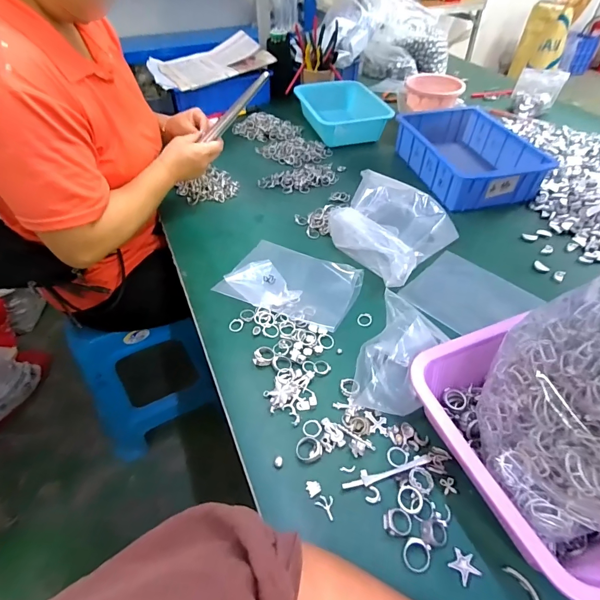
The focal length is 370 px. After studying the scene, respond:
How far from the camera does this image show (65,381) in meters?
1.231

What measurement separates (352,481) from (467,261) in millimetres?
421

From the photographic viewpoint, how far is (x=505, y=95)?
1.070 metres

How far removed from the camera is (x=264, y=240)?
0.643 meters

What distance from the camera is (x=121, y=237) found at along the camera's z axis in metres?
0.582

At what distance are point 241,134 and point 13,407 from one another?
110.2 centimetres

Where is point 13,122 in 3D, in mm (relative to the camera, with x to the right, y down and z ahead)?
(-350, -217, 434)

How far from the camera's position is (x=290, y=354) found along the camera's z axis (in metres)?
0.475

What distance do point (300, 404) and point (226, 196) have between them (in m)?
0.471

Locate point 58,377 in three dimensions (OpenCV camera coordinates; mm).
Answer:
(-822, 264, 1242)

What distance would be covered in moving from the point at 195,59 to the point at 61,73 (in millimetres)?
666

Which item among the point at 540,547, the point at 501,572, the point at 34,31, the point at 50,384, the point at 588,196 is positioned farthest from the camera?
the point at 50,384

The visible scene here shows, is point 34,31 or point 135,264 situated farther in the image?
point 135,264

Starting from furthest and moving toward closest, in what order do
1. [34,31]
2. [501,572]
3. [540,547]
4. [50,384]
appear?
[50,384] > [34,31] > [501,572] > [540,547]

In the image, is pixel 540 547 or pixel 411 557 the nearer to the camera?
pixel 540 547

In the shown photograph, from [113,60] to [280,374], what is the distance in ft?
2.087

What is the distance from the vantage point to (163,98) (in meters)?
0.984

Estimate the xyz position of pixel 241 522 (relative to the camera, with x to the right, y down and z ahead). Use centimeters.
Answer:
(-4.4, 16.4, 27.6)

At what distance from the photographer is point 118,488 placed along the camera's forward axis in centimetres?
104.6

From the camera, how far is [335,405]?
432 mm

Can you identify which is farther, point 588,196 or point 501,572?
point 588,196

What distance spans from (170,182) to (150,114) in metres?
0.199

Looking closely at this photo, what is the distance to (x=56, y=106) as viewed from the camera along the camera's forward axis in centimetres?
46.0
